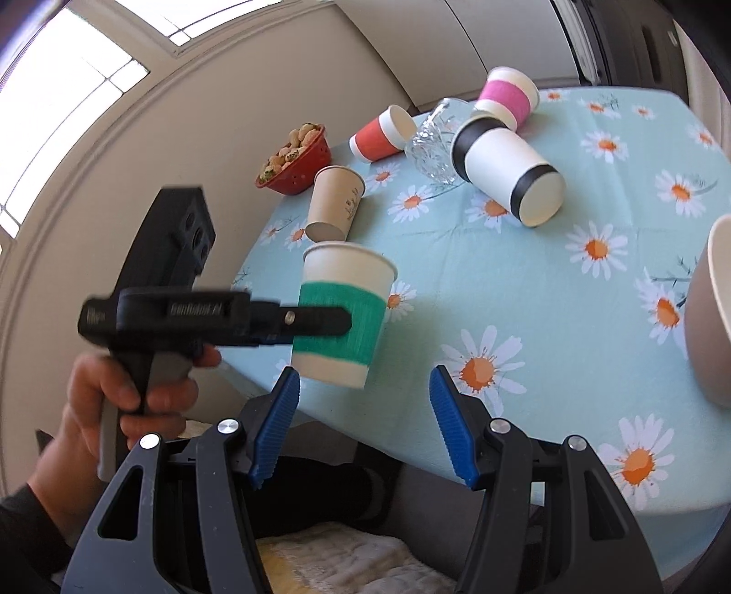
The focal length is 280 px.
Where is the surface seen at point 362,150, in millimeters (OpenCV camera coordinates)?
(2, -233, 381)

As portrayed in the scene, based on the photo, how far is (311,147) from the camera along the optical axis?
44.9cm

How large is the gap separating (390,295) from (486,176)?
0.449 ft

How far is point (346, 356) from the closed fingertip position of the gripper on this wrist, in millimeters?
46

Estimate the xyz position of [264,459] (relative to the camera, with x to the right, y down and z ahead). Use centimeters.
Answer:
(-2.9, 4.6, 7.0)

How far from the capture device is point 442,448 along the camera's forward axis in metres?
0.162

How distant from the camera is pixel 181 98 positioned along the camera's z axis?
20.93 inches

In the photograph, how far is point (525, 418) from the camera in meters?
0.140

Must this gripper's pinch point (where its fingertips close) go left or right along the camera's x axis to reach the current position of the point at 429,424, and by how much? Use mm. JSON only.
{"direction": "right", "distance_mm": 45}

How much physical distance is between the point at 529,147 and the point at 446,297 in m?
0.146

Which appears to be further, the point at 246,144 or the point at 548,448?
the point at 246,144

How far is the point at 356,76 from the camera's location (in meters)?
1.045

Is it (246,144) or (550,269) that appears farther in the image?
(246,144)

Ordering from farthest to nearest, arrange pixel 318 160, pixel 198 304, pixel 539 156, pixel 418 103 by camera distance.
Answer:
pixel 418 103 → pixel 318 160 → pixel 539 156 → pixel 198 304

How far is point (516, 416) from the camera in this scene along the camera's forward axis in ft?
0.475

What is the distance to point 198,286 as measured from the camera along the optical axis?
0.697m

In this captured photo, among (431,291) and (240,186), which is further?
(240,186)

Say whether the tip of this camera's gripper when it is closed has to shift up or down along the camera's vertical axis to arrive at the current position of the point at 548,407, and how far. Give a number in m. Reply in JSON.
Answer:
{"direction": "down", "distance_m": 0.027}

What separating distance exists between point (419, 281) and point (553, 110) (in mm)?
312

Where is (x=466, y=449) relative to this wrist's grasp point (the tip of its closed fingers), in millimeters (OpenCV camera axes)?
(30, 7, -58)

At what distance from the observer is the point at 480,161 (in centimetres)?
19.5

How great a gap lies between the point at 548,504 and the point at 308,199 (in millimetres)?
525

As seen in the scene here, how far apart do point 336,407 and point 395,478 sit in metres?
0.446

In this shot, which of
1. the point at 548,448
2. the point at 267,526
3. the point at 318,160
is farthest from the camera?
the point at 318,160

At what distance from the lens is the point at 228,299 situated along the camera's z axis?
0.121m

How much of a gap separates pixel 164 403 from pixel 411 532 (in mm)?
576

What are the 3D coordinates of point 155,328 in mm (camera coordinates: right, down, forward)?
(-99, 12, 108)
